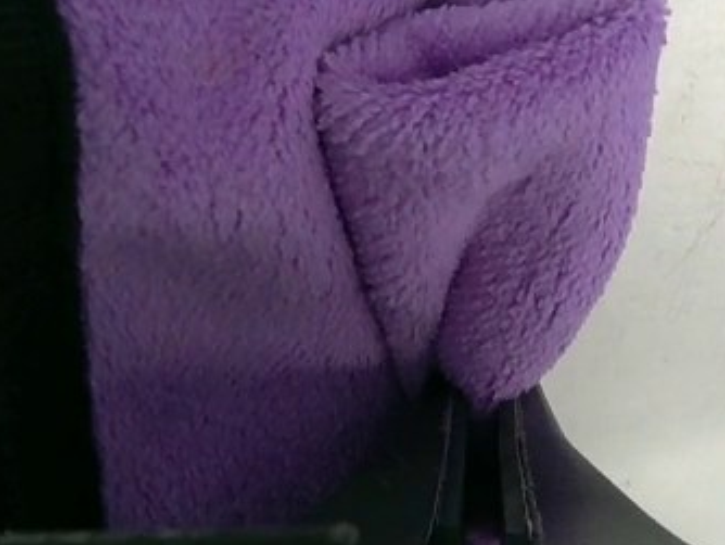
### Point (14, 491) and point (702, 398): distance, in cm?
About 15.9 cm.

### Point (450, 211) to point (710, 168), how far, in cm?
About 8.8 cm.

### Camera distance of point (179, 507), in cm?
About 11.5 cm.

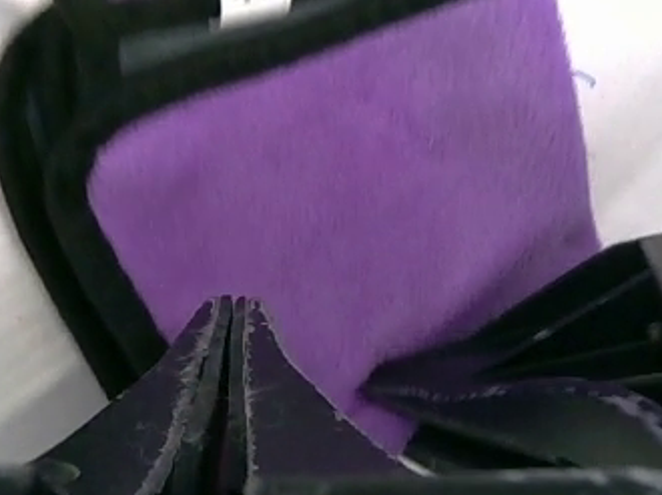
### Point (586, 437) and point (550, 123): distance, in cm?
About 12.5 cm.

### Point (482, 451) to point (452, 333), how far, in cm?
About 5.5 cm.

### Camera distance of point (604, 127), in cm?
About 28.0 cm.

